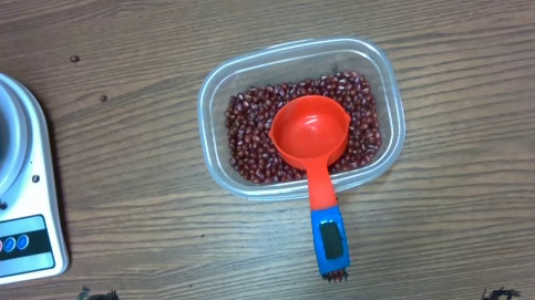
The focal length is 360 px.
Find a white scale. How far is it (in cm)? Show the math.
Pixel: (7, 241)
Endpoints: (8, 78), (8, 282)
Apparent span = 282 − 78 = 204 px
Physical span ≈ 20.6 cm
Depth = focal length × physical span / apparent span = 360 × 20.6 / 204 = 36.4 cm
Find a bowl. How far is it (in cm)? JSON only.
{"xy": [289, 62], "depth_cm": 29.3}
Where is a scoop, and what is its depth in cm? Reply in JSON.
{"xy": [311, 120], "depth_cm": 32.0}
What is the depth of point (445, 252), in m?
0.334
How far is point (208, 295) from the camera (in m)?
0.353
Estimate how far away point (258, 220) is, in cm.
35.2
